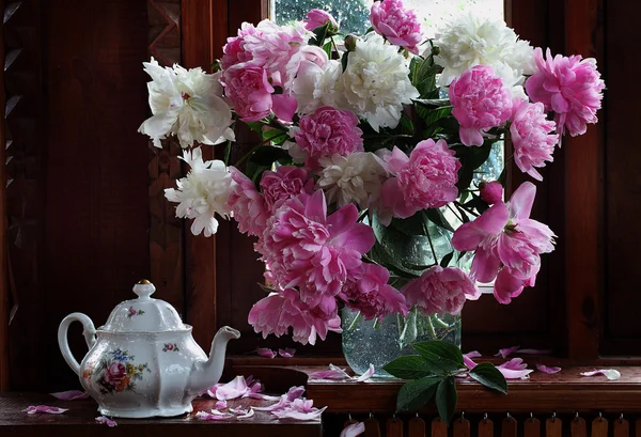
- How far off is the white peony near (483, 49) from whoever took this picture? Answer in a sentence.
- Seen from the camera, the white peony near (483, 49) lies at a depth of 1.66 m.
- distance camera the porcelain teapot
Answer in a sentence.
- Looking through the camera, the porcelain teapot is about 1.90 m away.
- Could you estimate how far the point at (631, 76) is from the camera? Answer in a sentence.
- The distance from the camera to the point at (631, 76) is 2.15 m.
- Can you tell how far the teapot lid is from the camera? Answer in a sentence.
- From the viewpoint of this photo, the teapot lid is 1.94 m away.
- How far does the glass vase lie from the point of view of this shot? Answer in a sentence.
- The camera sees the glass vase at a depth of 1.86 m.
- Checking: how far is the pink peony near (506, 244) from my camera right now? Answer in a sentence.
- The image puts the pink peony near (506, 244) at a depth of 1.61 m.
- For this image, is the point at (2, 159) less than 4 m away from the camera? Answer yes or no.
- Yes
